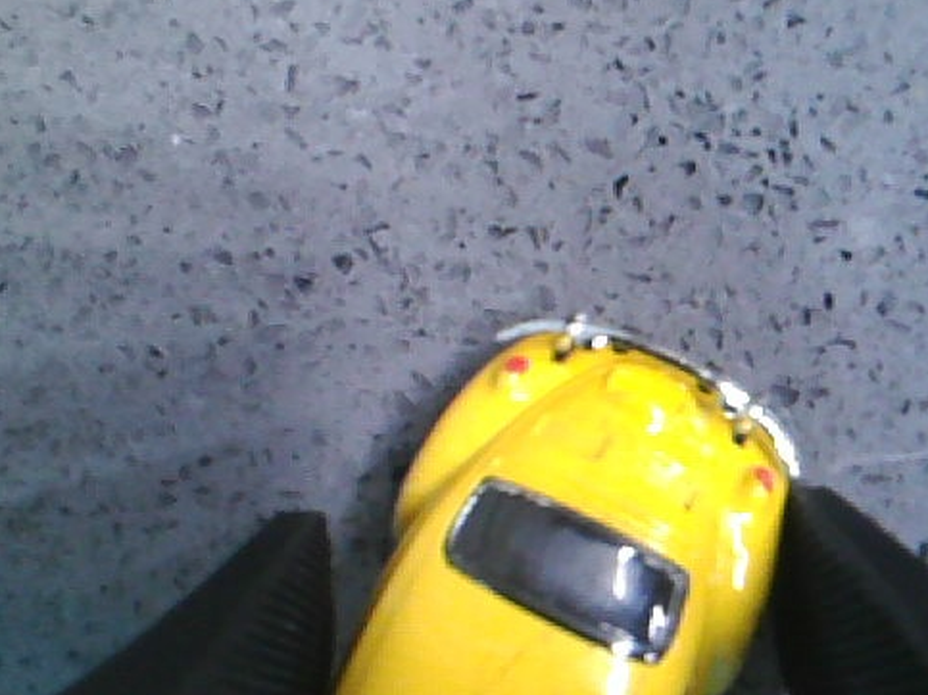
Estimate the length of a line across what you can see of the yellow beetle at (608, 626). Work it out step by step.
Physical size ≈ 4.3 cm
Edges: (396, 553), (737, 671)
Apparent size = √((737 - 396)² + (671 - 553)²) = 361 px
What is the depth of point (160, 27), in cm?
14.7
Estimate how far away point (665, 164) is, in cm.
13.2
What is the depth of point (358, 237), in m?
0.14
